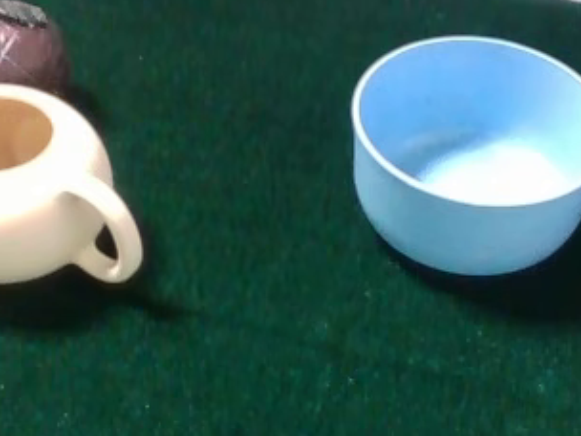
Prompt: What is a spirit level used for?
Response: It is used to check whether a surface is perfectly horizontal or vertical.

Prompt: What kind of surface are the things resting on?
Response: A dark green, carpet-like surface

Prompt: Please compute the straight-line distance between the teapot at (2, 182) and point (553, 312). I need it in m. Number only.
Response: 0.234

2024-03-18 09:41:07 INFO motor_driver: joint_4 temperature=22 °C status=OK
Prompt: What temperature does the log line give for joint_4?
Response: 22 °C

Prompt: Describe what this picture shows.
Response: A light blue bowl sits on the right and a cream-colored vessel with a handle is partly in view on the left, with part of a dark purple object behind it.

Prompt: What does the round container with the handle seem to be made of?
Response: Smooth plastic or ceramic

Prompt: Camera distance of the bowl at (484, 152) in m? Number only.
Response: 0.563

